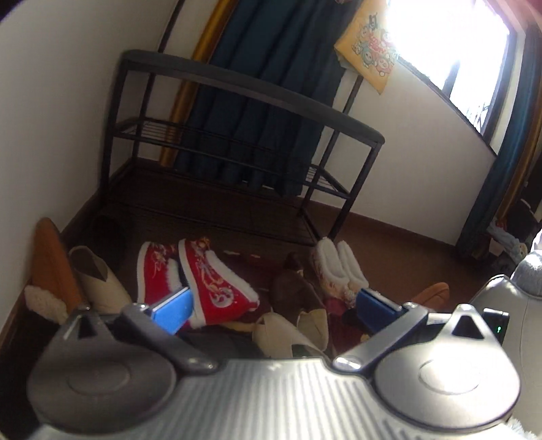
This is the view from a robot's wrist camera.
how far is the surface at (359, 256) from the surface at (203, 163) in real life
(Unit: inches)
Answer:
30.0 inches
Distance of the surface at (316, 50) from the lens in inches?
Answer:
31.3 inches
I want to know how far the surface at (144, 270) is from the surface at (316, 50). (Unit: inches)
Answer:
37.6 inches
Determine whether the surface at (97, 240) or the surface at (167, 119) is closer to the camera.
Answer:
The surface at (97, 240)
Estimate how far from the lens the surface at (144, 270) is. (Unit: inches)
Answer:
18.1 inches
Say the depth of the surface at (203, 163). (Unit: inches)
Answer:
37.0 inches
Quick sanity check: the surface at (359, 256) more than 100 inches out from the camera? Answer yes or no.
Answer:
No
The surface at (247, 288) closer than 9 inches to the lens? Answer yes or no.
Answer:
No
